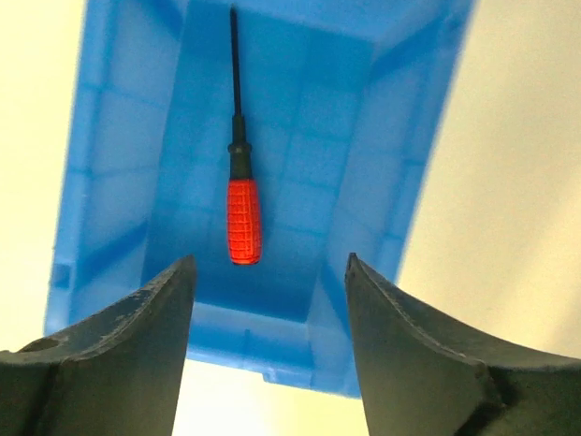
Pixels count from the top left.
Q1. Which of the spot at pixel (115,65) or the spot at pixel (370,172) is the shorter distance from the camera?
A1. The spot at pixel (115,65)

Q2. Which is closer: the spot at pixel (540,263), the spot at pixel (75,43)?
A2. The spot at pixel (75,43)

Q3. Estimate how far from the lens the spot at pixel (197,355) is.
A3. 9.7 inches

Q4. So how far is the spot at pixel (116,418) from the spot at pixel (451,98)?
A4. 11.0 inches

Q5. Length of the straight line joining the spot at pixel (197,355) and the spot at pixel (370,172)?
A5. 5.9 inches

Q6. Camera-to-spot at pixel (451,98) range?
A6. 11.1 inches

